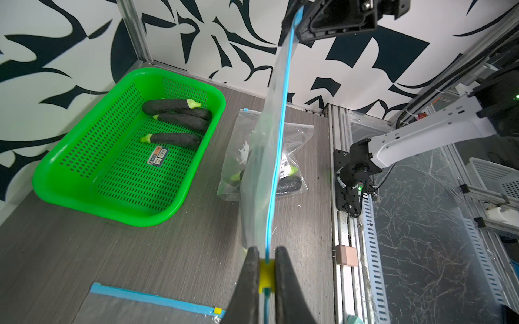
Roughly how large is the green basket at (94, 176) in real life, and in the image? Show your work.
Actual size: about 37.3 cm
Edges: (97, 215), (160, 69)
Size in the image = sqrt((160 - 97)^2 + (215 - 69)^2) = 159 px
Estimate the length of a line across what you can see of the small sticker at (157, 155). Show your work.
Actual size: about 5.1 cm
Edges: (153, 165), (162, 147)
Size in the image = sqrt((162 - 153)^2 + (165 - 147)^2) = 20 px
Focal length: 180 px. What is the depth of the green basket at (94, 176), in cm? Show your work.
Depth = focal length * actual size / size in the image = 180 * 37.3 / 159 = 42.2 cm
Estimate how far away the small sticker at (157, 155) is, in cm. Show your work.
Depth = focal length * actual size / size in the image = 180 * 5.1 / 20 = 45.9 cm
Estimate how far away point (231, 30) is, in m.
0.576
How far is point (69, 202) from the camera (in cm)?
30.5
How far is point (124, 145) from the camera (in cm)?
47.0
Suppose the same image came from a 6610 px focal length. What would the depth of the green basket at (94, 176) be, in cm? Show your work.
Depth = focal length * actual size / size in the image = 6610 * 37.3 / 159 = 1550.6 cm
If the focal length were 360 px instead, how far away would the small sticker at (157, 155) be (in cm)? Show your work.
Depth = focal length * actual size / size in the image = 360 * 5.1 / 20 = 91.8 cm
